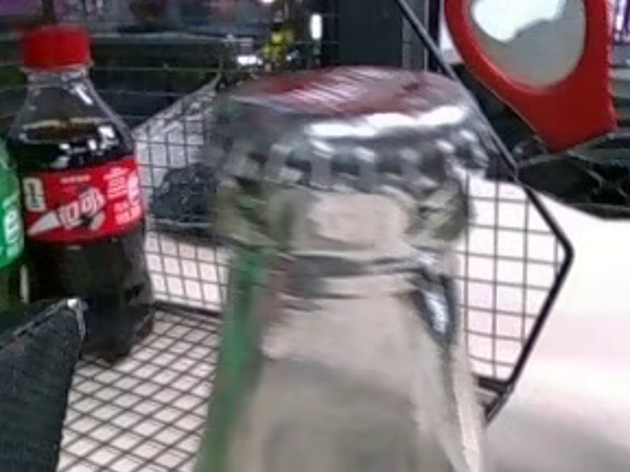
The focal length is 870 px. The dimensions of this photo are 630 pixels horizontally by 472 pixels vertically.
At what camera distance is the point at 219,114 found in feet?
0.333

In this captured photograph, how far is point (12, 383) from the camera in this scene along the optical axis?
0.268ft

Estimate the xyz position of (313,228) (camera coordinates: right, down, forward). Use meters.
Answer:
(0.000, -0.001, 0.096)

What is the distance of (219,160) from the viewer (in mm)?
98

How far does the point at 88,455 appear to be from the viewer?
36.0 centimetres

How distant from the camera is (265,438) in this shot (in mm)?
101

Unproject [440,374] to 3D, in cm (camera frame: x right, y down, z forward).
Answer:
(1.5, 1.6, 10.2)

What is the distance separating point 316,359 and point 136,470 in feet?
0.883

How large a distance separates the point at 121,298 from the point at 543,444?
22.2 centimetres

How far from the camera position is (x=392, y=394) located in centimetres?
10.2

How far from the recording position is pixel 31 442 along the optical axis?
0.086 meters

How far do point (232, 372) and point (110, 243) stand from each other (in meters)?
0.345

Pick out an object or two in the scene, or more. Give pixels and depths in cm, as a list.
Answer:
- metal cap [335, 116]: 9.3 cm

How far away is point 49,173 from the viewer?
41.2cm
